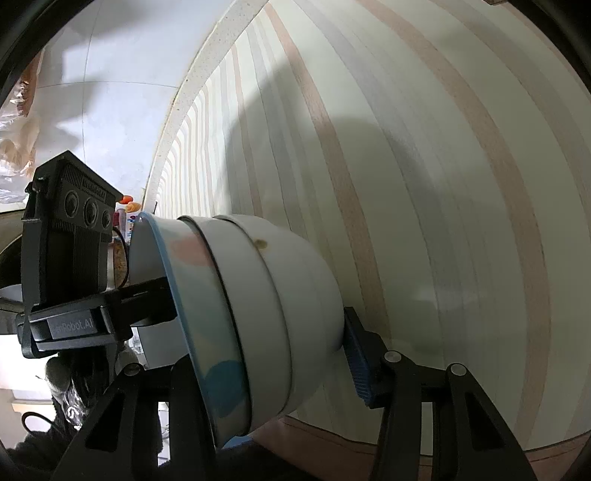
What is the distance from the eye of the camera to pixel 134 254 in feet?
0.384

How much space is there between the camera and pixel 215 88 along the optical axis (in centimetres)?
27.2

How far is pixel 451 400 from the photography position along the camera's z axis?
0.159 feet

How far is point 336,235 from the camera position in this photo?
0.132 m

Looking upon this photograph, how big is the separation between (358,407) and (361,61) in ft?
0.724

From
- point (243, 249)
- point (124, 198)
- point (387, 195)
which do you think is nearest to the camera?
point (243, 249)

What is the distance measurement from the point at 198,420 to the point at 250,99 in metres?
0.245

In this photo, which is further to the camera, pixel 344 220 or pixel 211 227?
pixel 344 220

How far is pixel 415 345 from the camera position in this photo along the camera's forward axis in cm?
9.5

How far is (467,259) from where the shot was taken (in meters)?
0.078

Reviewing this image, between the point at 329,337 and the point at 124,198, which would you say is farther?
the point at 124,198

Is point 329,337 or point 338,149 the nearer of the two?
point 329,337

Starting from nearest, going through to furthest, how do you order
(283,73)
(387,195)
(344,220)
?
1. (387,195)
2. (344,220)
3. (283,73)

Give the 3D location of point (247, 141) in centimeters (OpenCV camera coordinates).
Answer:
(-4.4, -9.4, 20.1)

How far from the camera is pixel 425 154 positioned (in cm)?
9.0

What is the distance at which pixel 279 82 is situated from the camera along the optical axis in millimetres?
165

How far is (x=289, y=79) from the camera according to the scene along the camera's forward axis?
0.514ft

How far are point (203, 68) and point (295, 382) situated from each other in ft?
1.335

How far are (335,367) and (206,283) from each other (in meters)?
0.109

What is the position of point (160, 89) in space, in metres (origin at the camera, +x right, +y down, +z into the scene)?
(-0.232, -0.264, 0.285)

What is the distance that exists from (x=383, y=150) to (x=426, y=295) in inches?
2.94

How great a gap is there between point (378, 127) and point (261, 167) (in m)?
0.108

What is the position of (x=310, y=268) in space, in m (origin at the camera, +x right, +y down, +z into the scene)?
(0.007, 0.012, 0.099)
